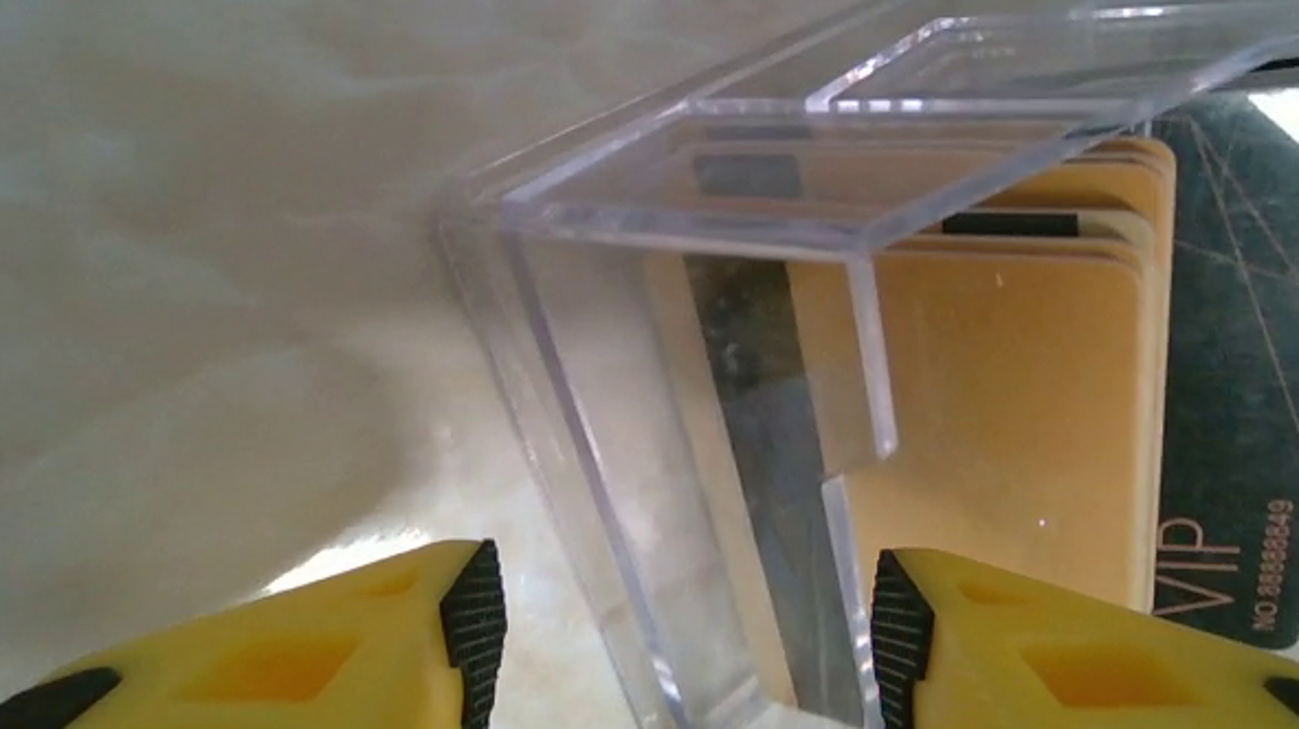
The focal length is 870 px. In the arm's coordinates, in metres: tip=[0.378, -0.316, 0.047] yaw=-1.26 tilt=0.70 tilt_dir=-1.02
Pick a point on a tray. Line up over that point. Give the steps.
Tray: pixel (631, 462)
Where the gripper would land: (553, 478)
Offset right in the picture ≈ 0.011 m
Offset up in the picture ≈ -0.001 m
Picture right, in the arm's axes = (cos(yaw), sin(yaw)) = (cos(-1.26), sin(-1.26)) = (0.306, -0.952)
Picture up, in the arm's axes = (-sin(yaw), cos(yaw)) = (0.952, 0.306)
Move = offset right × picture right + offset up × picture up = 0.011 × (0.306, -0.952) + (-0.001) × (0.952, 0.306) = (0.002, -0.011) m
New position = tip + move = (0.378, -0.316) + (0.002, -0.011) = (0.380, -0.327) m
Distance to move = √(0.002² + (-0.011)²) = 0.011 m
Lined up before moving (within 0.02 m)? 0.011 < 0.02, so yes
